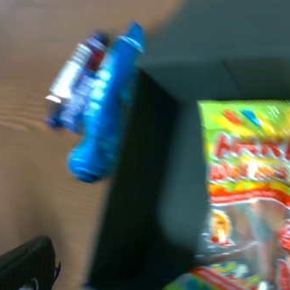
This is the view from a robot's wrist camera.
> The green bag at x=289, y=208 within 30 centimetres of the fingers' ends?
yes
